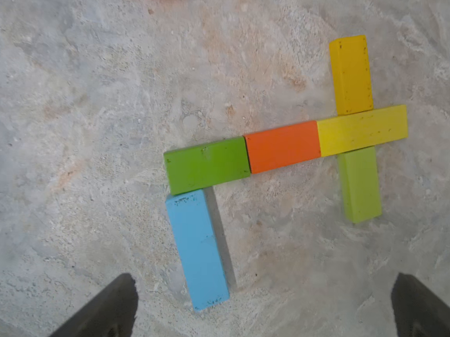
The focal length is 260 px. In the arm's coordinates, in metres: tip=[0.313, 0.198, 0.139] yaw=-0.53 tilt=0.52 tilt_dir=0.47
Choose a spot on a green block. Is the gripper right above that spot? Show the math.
Green block: at (203, 166)
Where the gripper would land: (218, 194)
Error right in the picture ≈ -0.013 m
Error up in the picture ≈ 0.025 m
Picture right, in the arm's axes = (cos(yaw), sin(yaw)) = (cos(-0.53), sin(-0.53)) = (0.863, -0.506)
Picture up, in the arm's axes = (-sin(yaw), cos(yaw)) = (0.506, 0.863)
Move = error right * picture right + error up * picture up = -0.013 * (0.863, -0.506) + 0.025 * (0.506, 0.863) = (0.001, 0.028) m
Target = tip + move = (0.313, 0.198) + (0.001, 0.028) = (0.314, 0.226) m
Distance to move = sqrt(0.001^2 + 0.028^2) = 0.028 m
Lined up (within 0.02 m)? 0.028 >= 0.02, so no
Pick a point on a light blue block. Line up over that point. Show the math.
Light blue block: at (195, 242)
Where the gripper would land: (218, 194)
Error right in the picture ≈ -0.019 m
Error up in the picture ≈ -0.031 m
Picture right, in the arm's axes = (cos(yaw), sin(yaw)) = (cos(-0.53), sin(-0.53)) = (0.863, -0.506)
Picture up, in the arm's axes = (-sin(yaw), cos(yaw)) = (0.506, 0.863)
Move = error right * picture right + error up * picture up = -0.019 * (0.863, -0.506) + (-0.031) * (0.506, 0.863) = (-0.032, -0.017) m
Target = tip + move = (0.313, 0.198) + (-0.032, -0.017) = (0.281, 0.181) m
Distance to move = sqrt((-0.032)^2 + (-0.017)^2) = 0.036 m
Lined up before the move (within 0.02 m)? 0.036 >= 0.02, so no
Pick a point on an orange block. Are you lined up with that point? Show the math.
Orange block: at (284, 146)
Where the gripper would land: (218, 194)
Error right in the picture ≈ 0.050 m
Error up in the picture ≈ 0.037 m
Picture right, in the arm's axes = (cos(yaw), sin(yaw)) = (cos(-0.53), sin(-0.53)) = (0.863, -0.506)
Picture up, in the arm's axes = (-sin(yaw), cos(yaw)) = (0.506, 0.863)
Move = error right * picture right + error up * picture up = 0.050 * (0.863, -0.506) + 0.037 * (0.506, 0.863) = (0.062, 0.007) m
Target = tip + move = (0.313, 0.198) + (0.062, 0.007) = (0.375, 0.205) m
Distance to move = sqrt(0.062^2 + 0.007^2) = 0.062 m
Lined up (within 0.02 m)? 0.062 >= 0.02, so no
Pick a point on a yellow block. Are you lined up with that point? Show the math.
Yellow block: at (347, 133)
Where the gripper would land: (218, 194)
Error right in the picture ≈ 0.110 m
Error up in the picture ≈ 0.048 m
Picture right, in the arm's axes = (cos(yaw), sin(yaw)) = (cos(-0.53), sin(-0.53)) = (0.863, -0.506)
Picture up, in the arm's axes = (-sin(yaw), cos(yaw)) = (0.506, 0.863)
Move = error right * picture right + error up * picture up = 0.110 * (0.863, -0.506) + 0.048 * (0.506, 0.863) = (0.119, -0.014) m
Target = tip + move = (0.313, 0.198) + (0.119, -0.014) = (0.432, 0.184) m
Distance to move = sqrt(0.119^2 + (-0.014)^2) = 0.120 m
Lined up (within 0.02 m)? 0.120 >= 0.02, so no
